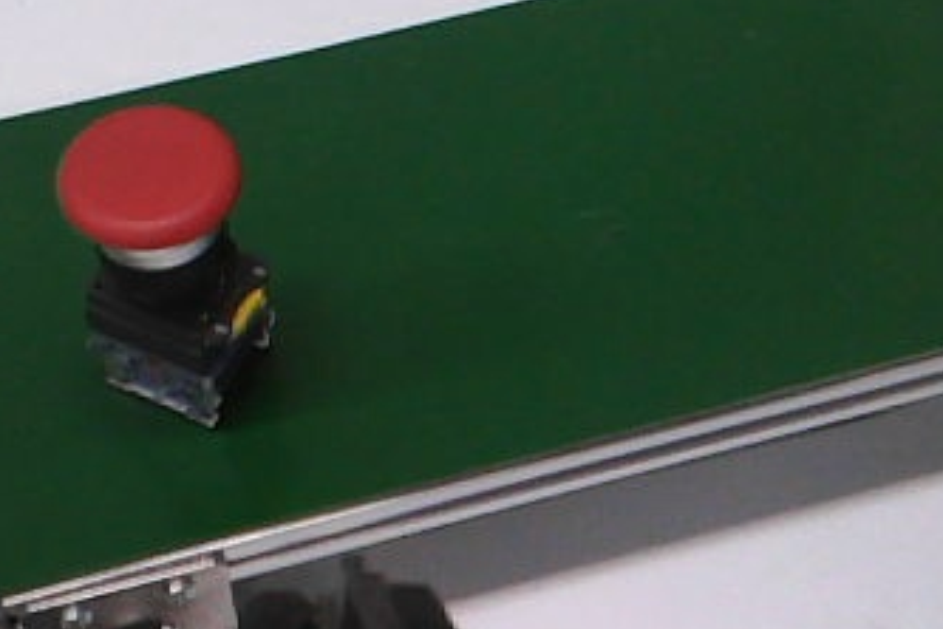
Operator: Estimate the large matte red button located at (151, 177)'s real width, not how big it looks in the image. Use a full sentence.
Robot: To grasp the large matte red button located at (151, 177), the gripper must open about 1.4 inches.
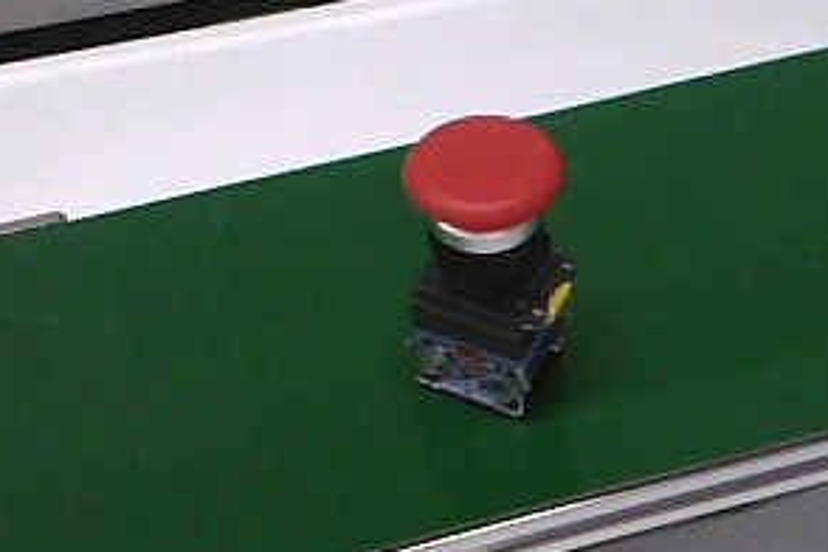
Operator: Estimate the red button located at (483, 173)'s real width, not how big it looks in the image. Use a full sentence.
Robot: To grasp the red button located at (483, 173), the gripper must open about 1.5 inches.
